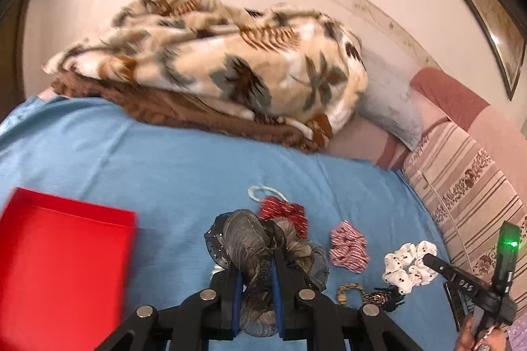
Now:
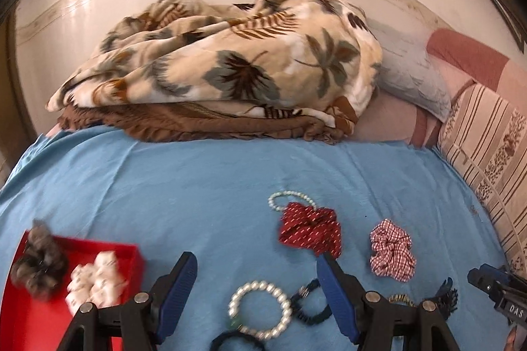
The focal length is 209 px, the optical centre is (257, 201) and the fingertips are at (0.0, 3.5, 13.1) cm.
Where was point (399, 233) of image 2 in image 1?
[356, 233]
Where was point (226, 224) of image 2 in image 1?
[211, 206]
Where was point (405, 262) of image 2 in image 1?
[360, 257]
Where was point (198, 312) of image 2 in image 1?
[186, 277]
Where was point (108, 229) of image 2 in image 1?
[100, 197]
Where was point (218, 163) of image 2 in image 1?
[206, 153]
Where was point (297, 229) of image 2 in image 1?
[273, 217]
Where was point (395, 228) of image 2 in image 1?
[353, 229]
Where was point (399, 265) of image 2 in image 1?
[354, 259]
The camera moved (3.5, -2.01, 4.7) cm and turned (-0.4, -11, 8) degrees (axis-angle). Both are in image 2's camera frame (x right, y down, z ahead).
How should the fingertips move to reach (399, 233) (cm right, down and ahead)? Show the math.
In image 1: (356, 233)
Lens distortion: too large to triangulate
Depth by eye ≈ 25.2 cm
Right of the camera ≈ 20.8 cm
Down from the camera ≈ 4.6 cm
From the fingertips = (right, down, depth) − fingertips = (20.8, 4.6, 25.2) − (0.0, 3.5, 13.1) = (20.8, 1.1, 12.1) cm
Between the fingers? no
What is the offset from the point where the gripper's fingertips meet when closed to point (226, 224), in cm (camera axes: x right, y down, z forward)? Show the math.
In image 1: (211, 206)
Lens distortion: small
With the camera's turn undone = (211, 206) rotated by (0.4, 11, -8) degrees = (253, 208)
Disparity in x = 253 − 226 = 27 px
Pixels from centre = 253 − 257 = -4 px
Depth = (focal length × move right − pixels from centre × move ahead) ÷ disparity = (209 × 3.5 − (-4) × 4.7) ÷ 27 = (731.5 − (-18.8)) ÷ 27 = 750.3 ÷ 27 = 27.8 cm
Right of the camera = (x − centre x) × depth ÷ focal length = (226 − 257) × 27.8 ÷ 209 = -4.1 cm
Down from the camera = (y − centre y) × depth ÷ focal length = (224 − 201) × 27.8 ÷ 209 = 3.1 cm
From the fingertips = (right, down, depth) − fingertips = (-4.1, 3.1, 27.8) − (0.0, 3.5, 13.1) = (-4.1, -0.4, 14.7) cm
Between the fingers? no
